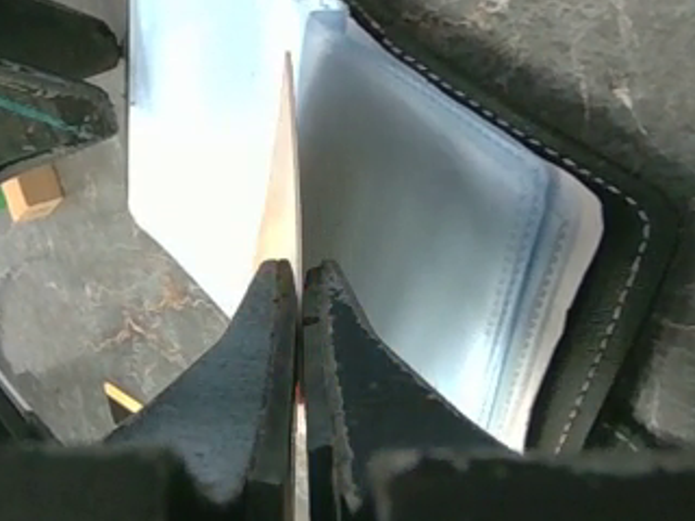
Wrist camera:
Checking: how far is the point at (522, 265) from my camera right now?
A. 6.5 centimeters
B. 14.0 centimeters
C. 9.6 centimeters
B.
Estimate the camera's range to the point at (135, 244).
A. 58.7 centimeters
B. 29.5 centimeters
B.
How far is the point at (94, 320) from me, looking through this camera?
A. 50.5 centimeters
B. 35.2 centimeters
B.
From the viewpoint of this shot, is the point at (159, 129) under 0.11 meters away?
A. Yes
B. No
B.
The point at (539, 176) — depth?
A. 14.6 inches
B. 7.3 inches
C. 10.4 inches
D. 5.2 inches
D.
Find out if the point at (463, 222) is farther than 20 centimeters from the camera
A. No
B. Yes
A.
